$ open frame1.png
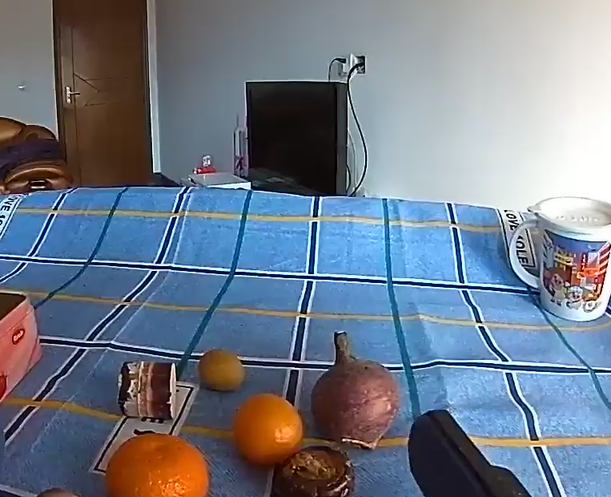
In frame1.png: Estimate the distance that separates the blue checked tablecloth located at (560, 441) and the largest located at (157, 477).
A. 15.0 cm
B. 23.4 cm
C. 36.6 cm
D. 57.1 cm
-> B
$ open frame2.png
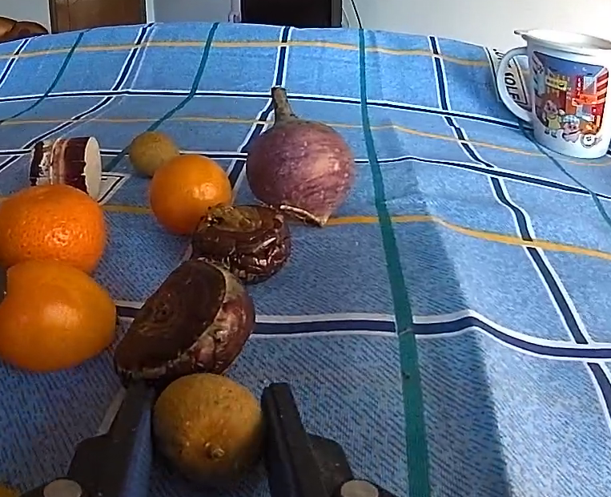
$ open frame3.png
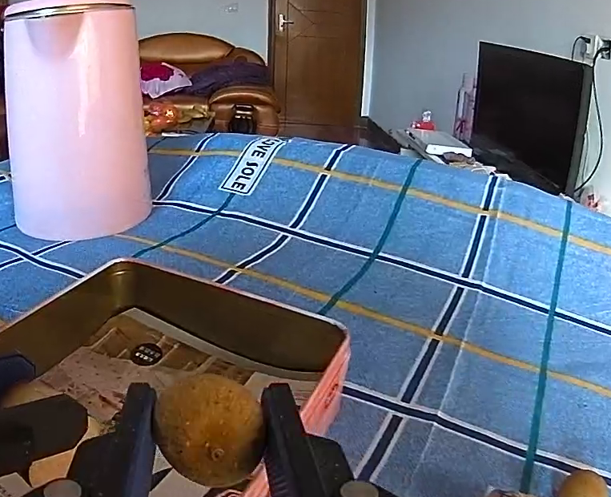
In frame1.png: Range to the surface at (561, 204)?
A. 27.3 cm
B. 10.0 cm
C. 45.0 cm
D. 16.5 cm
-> C
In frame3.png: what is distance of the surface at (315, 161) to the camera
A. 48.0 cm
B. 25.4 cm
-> A
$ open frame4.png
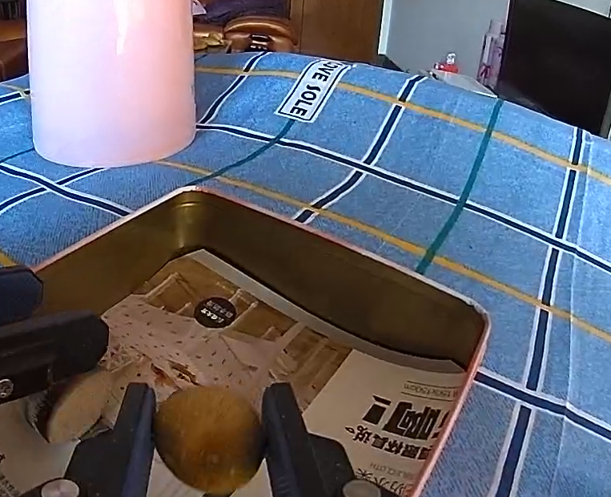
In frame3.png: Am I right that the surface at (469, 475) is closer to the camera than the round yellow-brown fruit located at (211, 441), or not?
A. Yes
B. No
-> B
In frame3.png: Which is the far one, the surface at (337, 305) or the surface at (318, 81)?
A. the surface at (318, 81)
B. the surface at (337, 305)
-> A
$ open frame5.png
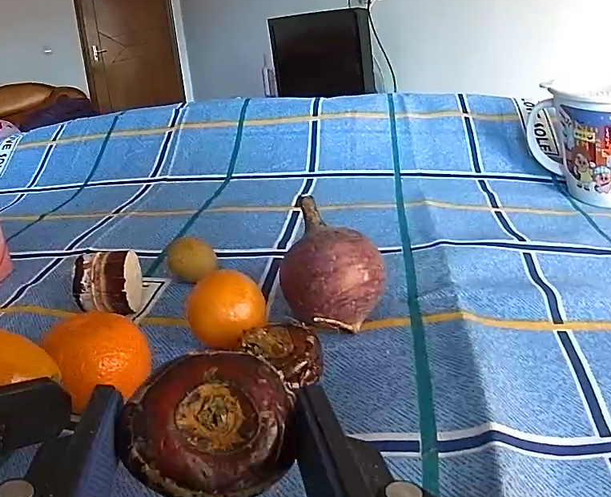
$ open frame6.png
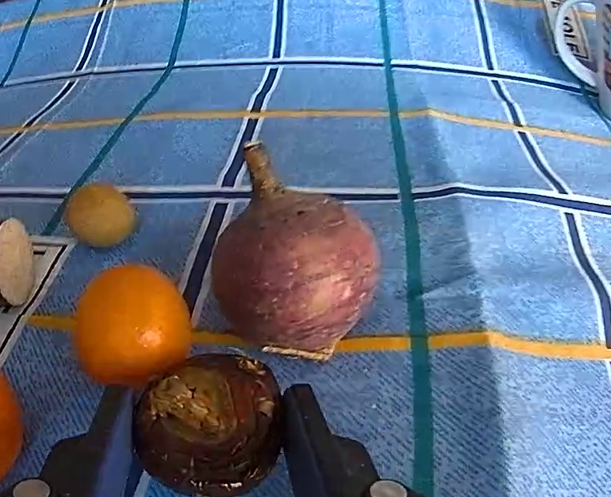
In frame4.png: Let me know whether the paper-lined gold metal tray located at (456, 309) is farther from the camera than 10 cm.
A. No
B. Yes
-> B
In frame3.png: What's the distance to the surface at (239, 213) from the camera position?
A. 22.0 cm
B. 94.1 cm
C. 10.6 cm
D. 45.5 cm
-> D
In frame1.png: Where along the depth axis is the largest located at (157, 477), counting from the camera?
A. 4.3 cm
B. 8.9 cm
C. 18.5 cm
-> C
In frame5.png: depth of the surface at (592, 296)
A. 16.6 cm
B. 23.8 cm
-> B
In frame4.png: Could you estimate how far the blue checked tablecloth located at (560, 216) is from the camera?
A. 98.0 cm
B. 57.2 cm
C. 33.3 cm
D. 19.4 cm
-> C
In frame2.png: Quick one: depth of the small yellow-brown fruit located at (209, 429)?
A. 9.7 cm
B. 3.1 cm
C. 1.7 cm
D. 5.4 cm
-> A
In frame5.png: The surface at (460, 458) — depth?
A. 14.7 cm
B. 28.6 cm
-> A
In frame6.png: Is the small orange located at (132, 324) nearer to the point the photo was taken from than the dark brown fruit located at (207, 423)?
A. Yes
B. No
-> B
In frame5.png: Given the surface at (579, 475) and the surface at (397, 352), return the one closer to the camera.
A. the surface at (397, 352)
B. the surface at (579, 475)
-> B
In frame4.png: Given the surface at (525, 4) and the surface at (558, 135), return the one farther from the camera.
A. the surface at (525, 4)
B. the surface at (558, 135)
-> A
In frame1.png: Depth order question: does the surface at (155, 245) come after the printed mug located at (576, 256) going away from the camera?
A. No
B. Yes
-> B
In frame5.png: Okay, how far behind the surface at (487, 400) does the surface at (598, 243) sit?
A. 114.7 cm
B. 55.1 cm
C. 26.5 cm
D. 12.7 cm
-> D
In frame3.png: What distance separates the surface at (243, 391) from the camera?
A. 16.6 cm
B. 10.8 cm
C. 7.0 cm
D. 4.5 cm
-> B
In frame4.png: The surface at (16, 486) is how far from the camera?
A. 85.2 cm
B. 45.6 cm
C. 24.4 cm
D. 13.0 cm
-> D
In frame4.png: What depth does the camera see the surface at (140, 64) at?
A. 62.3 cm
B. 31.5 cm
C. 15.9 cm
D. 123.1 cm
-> B
